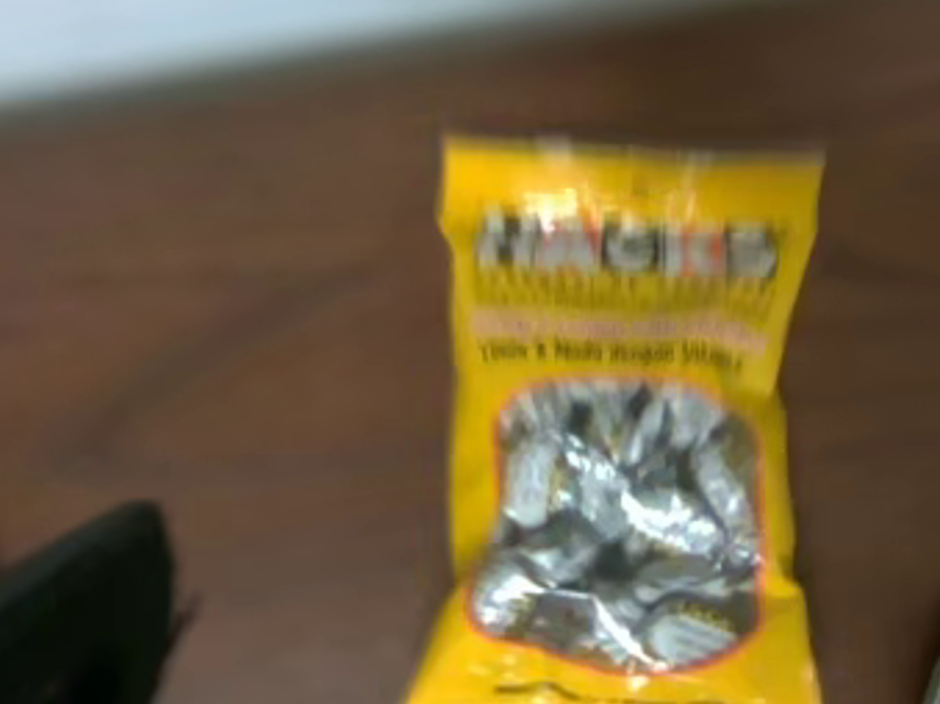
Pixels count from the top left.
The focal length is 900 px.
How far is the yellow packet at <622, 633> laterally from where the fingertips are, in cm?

1.1 cm right, approximately.

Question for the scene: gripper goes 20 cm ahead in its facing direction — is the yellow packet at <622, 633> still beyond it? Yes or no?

no

